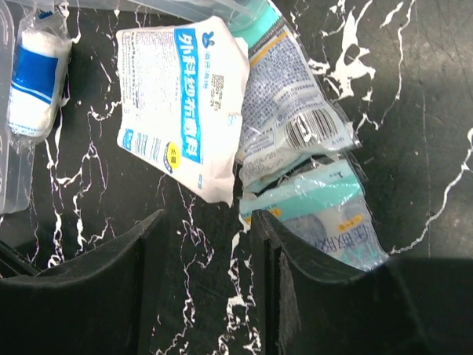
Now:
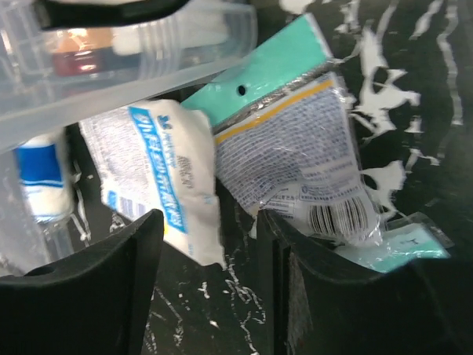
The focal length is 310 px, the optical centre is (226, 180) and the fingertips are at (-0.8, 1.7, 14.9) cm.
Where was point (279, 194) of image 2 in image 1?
[260, 135]
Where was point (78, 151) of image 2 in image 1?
[75, 78]
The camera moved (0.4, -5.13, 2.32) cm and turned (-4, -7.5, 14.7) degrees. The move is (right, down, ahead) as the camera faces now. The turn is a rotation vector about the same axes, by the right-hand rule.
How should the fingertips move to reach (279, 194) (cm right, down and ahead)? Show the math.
In image 1: (260, 135)
Lens distortion: small
With the camera's turn undone = (260, 135) rotated by (4, 7.5, -14.7) degrees = (286, 99)
Parallax in y = 99 − 194 = -95 px
Pixels from centre = 99 − 180 = -81 px
Depth = (focal length × move down − pixels from centre × move ahead) ÷ parallax = (310 × (-5.13) − (-81) × 2.32) ÷ (-95) = (-1590.3 − (-187.92)) ÷ (-95) = -1402.38 ÷ (-95) = 14.8 cm
Right of the camera = (x − centre x) × depth ÷ focal length = (279 − 226) × 14.8 ÷ 310 = 2.5 cm
Down from the camera = (y − centre y) × depth ÷ focal length = (194 − 180) × 14.8 ÷ 310 = 0.7 cm
From the fingertips = (right, down, depth) − fingertips = (2.5, 0.7, 14.8) − (-0.8, 1.7, 14.9) = (3.3, -1.0, -0.1) cm
Between the fingers? maybe
